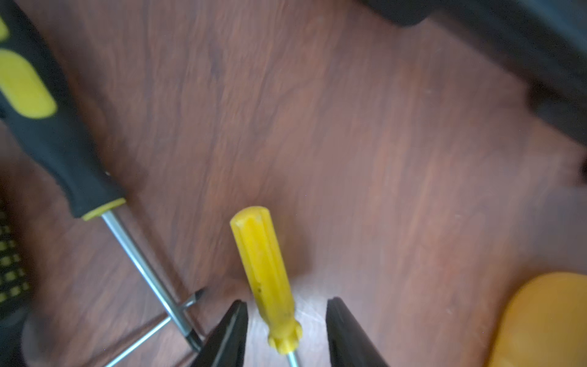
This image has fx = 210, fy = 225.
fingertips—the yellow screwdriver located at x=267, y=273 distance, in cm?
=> 2 centimeters
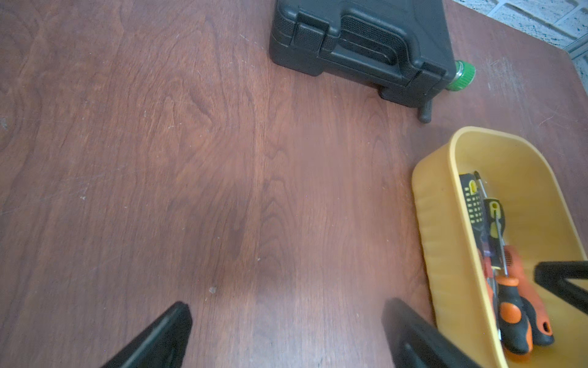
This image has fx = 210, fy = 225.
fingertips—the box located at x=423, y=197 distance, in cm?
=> 22 centimeters
